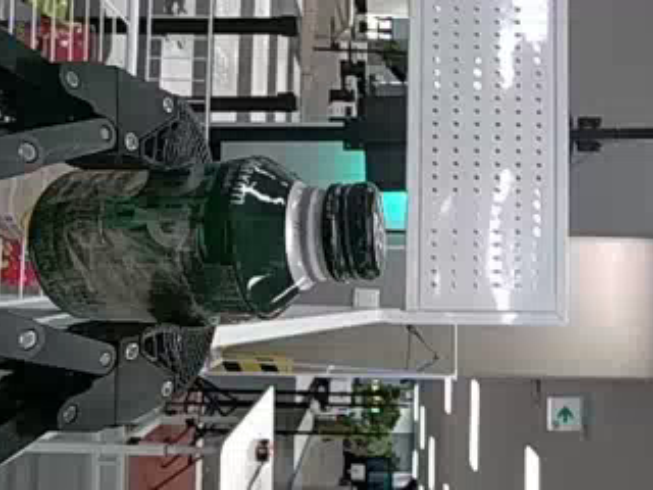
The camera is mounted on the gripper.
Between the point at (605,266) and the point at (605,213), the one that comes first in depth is the point at (605,266).
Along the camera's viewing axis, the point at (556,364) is 2.1m out.
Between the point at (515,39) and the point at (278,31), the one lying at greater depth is the point at (278,31).
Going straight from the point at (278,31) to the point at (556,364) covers 1.9m.
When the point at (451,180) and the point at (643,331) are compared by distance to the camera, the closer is the point at (451,180).
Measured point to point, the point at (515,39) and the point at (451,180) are 0.2m apart.
